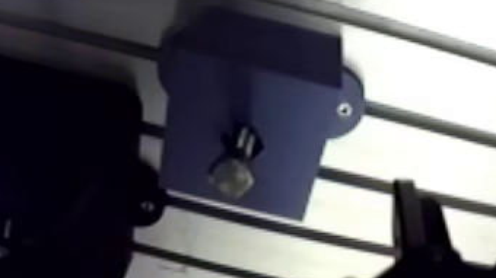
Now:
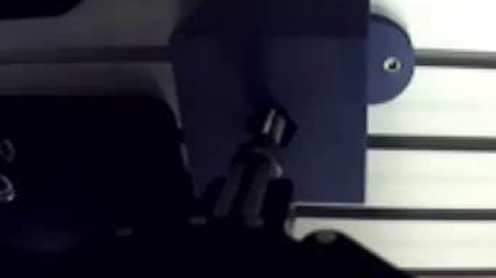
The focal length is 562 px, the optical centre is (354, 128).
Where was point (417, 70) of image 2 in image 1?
[364, 118]
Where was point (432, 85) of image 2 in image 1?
[371, 132]
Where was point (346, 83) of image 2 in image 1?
[313, 121]
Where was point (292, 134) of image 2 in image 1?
[258, 152]
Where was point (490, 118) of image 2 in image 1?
[414, 171]
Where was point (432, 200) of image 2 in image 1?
[348, 229]
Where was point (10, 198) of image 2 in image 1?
out of view
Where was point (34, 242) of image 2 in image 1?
out of view
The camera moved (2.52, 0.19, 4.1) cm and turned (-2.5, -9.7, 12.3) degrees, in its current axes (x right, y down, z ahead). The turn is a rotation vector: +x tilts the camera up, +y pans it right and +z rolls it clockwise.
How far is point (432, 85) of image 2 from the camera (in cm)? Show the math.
In image 1: (371, 132)
Lens distortion: small
With the camera's turn undone = (371, 132) rotated by (2.5, 9.7, -12.3) degrees = (465, 93)
Shift in x = 465 - 432 = 33 px
Pixels from centre = 465 - 354 = 111 px
Depth = (focal length * move right - pixels from centre * move ahead) / shift = (562 * 2.52 - 111 * 4.1) / 33 = (1416.24 - 455.1) / 33 = 961.14 / 33 = 29.1 cm
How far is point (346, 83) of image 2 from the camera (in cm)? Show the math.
In image 1: (313, 121)
Lens distortion: small
With the camera's turn undone = (313, 121) rotated by (2.5, 9.7, -12.3) degrees = (404, 95)
Shift in x = 404 - 346 = 58 px
Pixels from centre = 404 - 354 = 50 px
Depth = (focal length * move right - pixels from centre * move ahead) / shift = (562 * 2.52 - 50 * 4.1) / 58 = (1416.24 - 205) / 58 = 1211.24 / 58 = 20.9 cm
